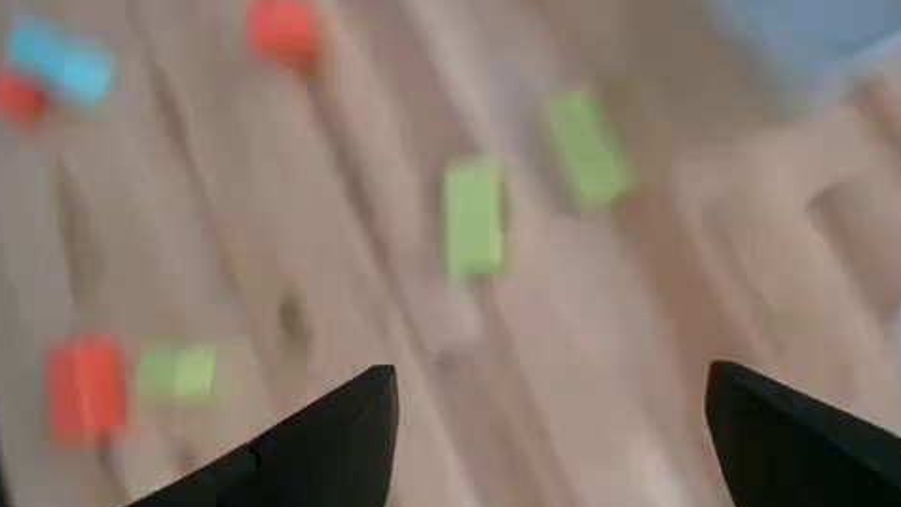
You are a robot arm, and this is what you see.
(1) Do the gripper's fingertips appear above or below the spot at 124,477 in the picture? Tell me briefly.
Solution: The gripper's fingertips appear above the spot at 124,477 in the picture.
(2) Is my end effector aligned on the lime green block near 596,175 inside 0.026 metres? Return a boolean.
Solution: false
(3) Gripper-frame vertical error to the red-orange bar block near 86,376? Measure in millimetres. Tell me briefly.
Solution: The gripper should go 137 millimetres down.
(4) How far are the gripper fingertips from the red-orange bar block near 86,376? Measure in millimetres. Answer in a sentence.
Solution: Measured from the fingertips, the red-orange bar block near 86,376 is 394 millimetres away.
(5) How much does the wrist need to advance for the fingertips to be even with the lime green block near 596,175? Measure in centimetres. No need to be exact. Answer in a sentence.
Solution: Projected onto the approach axis, the distance from the fingertips to the lime green block near 596,175 comes to 24 centimetres.
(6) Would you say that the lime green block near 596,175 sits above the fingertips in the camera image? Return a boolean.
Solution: True.
